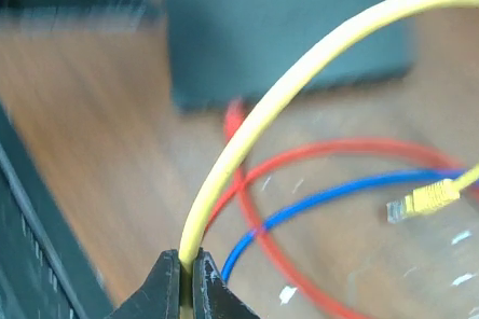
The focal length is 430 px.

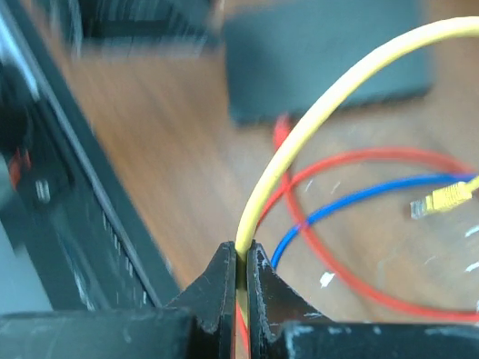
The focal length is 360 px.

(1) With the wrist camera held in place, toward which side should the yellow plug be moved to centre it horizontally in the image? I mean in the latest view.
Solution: Left.
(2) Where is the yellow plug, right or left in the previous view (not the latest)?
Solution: Right.
